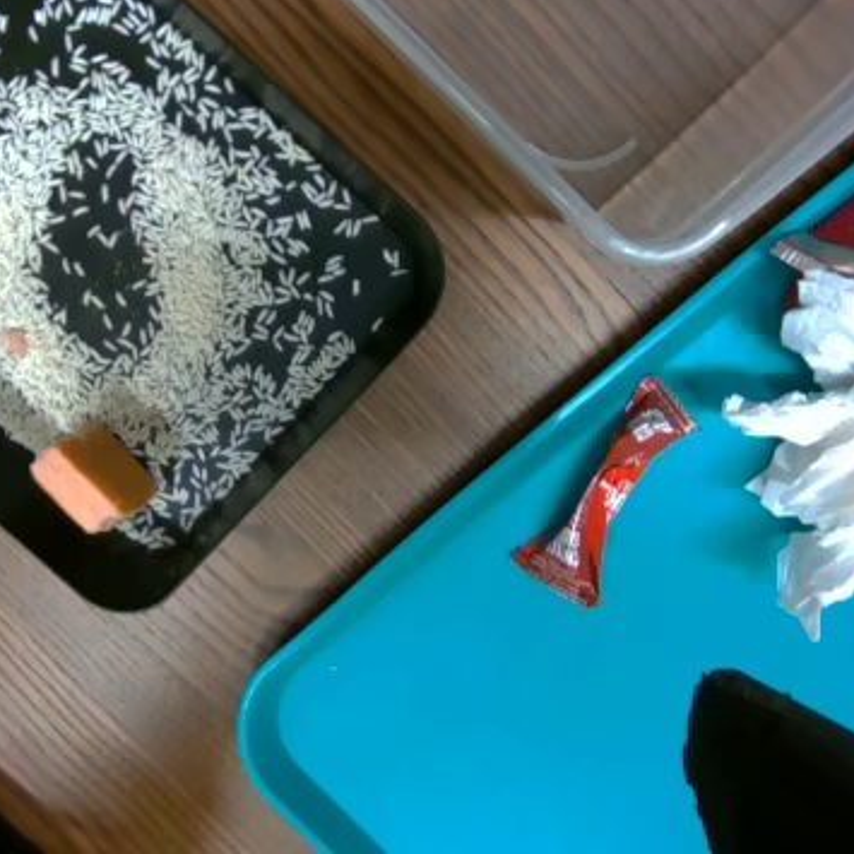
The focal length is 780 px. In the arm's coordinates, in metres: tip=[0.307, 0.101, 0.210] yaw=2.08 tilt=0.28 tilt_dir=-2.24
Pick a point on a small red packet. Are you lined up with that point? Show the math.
Small red packet: at (605, 491)
Going straight down, the gripper lands at: (377, 399)
Offset right in the picture ≈ 0.087 m
Offset up in the picture ≈ -0.031 m
Picture right, in the arm's axes = (cos(yaw), sin(yaw)) = (cos(2.08), sin(2.08)) = (-0.487, 0.873)
Picture up, in the arm's axes = (-sin(yaw), cos(yaw)) = (-0.873, -0.487)
Move = offset right × picture right + offset up × picture up = 0.087 × (-0.487, 0.873) + (-0.031) × (-0.873, -0.487) = (-0.015, 0.091) m
Goal = tip + move = (0.307, 0.101) + (-0.015, 0.091) = (0.292, 0.192) m
Distance to move = √((-0.015)² + 0.091²) = 0.092 m
Lined up (within 0.02 m)? 0.092 ≥ 0.02, so no
